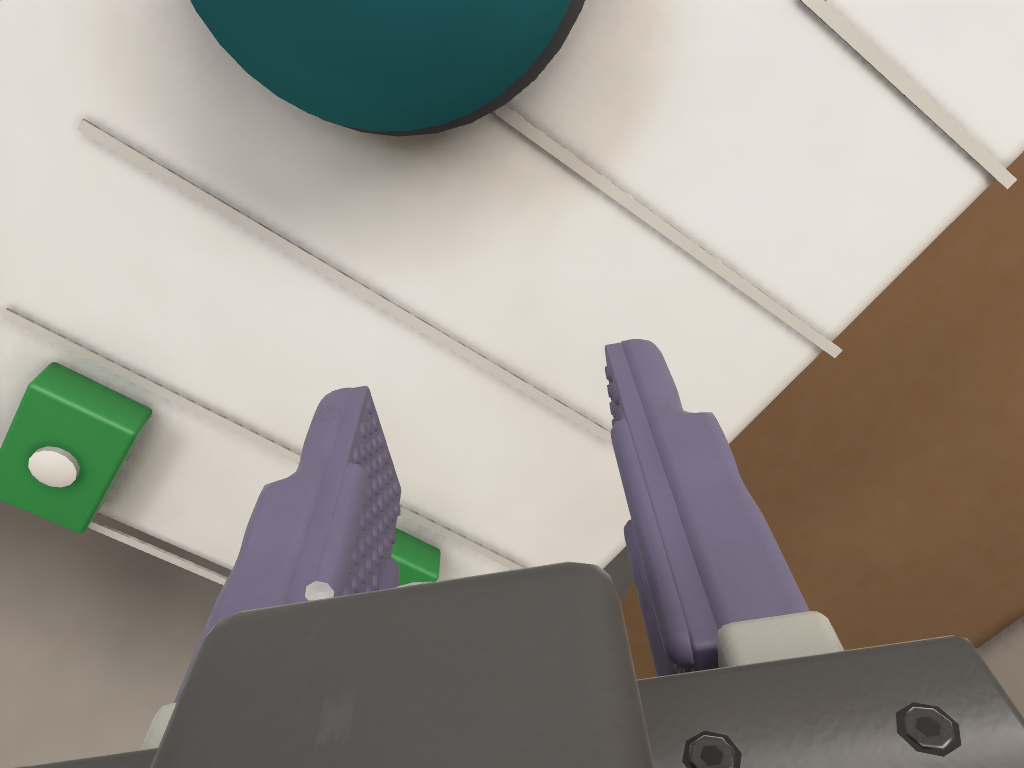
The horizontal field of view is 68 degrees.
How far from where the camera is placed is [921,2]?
0.346 m

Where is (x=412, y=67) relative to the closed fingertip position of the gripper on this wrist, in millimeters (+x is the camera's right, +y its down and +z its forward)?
(-35, -127, 125)

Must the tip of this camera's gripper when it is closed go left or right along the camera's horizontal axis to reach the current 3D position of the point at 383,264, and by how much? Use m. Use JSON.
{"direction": "left", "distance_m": 0.066}

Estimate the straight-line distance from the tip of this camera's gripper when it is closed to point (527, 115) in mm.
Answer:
251

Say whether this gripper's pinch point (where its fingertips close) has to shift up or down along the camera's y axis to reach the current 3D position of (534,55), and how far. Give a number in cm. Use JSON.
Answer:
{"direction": "up", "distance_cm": 13.2}

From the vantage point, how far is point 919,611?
158.9 cm

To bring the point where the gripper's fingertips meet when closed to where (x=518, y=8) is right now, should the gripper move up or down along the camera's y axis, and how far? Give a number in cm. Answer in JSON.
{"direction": "up", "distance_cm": 14.5}

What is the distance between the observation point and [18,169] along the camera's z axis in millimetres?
372

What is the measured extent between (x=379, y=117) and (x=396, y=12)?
0.038 meters

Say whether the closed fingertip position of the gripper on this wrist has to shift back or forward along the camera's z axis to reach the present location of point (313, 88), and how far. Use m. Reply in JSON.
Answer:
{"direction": "forward", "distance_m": 0.128}

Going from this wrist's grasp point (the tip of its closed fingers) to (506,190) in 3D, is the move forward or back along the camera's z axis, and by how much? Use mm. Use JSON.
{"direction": "forward", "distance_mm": 227}

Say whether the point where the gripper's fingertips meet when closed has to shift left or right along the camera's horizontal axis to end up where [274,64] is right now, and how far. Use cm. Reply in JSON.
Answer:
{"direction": "left", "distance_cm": 8.6}

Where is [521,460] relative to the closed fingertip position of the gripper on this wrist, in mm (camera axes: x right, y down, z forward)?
(9, 40, 313)

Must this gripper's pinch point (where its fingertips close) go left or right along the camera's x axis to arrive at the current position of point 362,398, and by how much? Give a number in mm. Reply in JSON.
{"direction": "left", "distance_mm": 26}

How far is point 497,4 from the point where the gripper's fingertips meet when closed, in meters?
0.186

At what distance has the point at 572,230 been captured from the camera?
1.301 ft

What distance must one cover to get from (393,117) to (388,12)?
3.7cm

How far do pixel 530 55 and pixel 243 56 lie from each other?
0.353ft

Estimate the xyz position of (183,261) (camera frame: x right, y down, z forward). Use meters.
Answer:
(-0.174, -0.065, 0.399)

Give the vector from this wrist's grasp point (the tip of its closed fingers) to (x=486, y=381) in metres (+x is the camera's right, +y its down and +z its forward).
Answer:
(-0.012, -0.009, 0.284)
